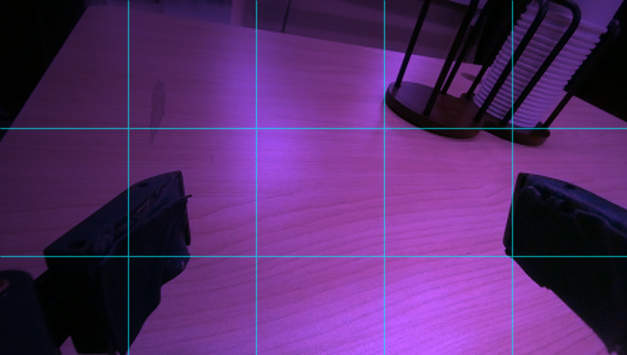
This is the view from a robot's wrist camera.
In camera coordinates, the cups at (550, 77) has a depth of 32.1 centimeters.
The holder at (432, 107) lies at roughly 30.9 centimeters from the camera.
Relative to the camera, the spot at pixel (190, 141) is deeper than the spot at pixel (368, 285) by 5.6 centimeters.
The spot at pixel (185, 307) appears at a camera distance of 12.6 centimeters.
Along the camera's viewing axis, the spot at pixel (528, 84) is 31.9 centimeters out.
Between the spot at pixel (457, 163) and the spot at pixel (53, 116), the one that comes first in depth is the spot at pixel (53, 116).
